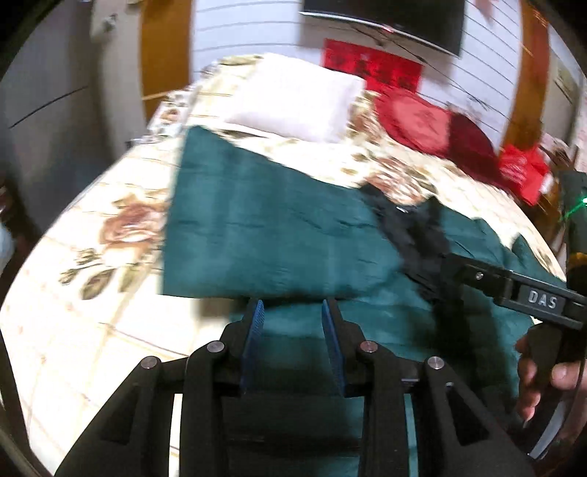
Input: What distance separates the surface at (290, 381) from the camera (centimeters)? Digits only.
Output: 16
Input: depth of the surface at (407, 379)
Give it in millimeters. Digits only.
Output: 63
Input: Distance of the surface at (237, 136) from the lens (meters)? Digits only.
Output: 0.62
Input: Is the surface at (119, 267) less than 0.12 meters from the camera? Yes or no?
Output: no
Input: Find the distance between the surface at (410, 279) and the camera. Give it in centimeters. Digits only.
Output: 24
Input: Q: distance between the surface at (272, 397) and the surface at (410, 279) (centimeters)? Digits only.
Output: 20
